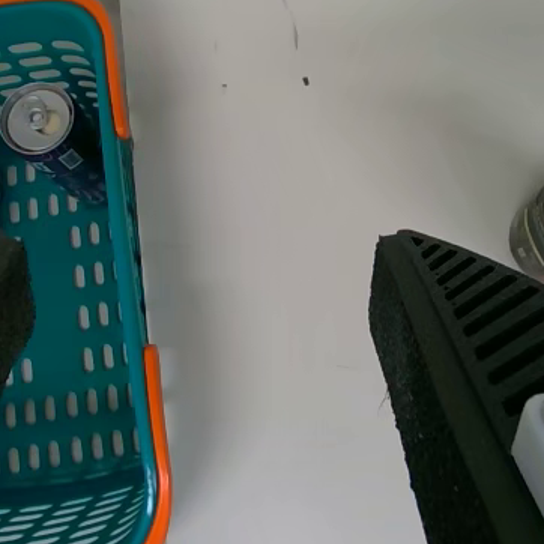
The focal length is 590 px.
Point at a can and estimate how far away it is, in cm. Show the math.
Location: (45, 126)
Edge pixels: (39, 171), (84, 114)
Span in pixels = √((84 − 39)² + (171 − 114)²) = 73 px
True span ≈ 5.2 cm
Depth = focal length × true span / span in pixels = 590 × 5.2 / 73 = 42.0 cm
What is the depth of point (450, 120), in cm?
40.0
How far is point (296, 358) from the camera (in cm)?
37.0
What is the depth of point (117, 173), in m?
0.342
